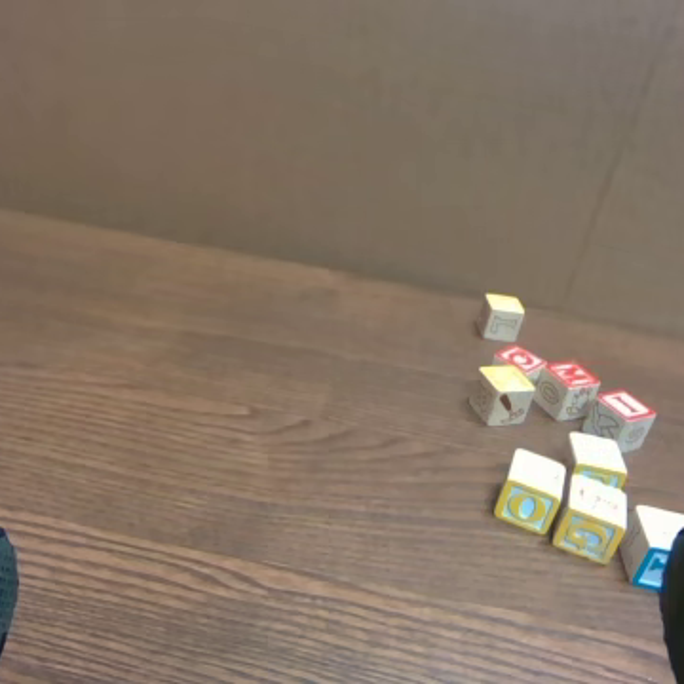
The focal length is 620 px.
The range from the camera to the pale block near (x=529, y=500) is 0.336 m.
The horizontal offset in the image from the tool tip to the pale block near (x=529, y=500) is 0.108 m to the right.
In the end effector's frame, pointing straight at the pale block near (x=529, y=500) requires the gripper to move down.
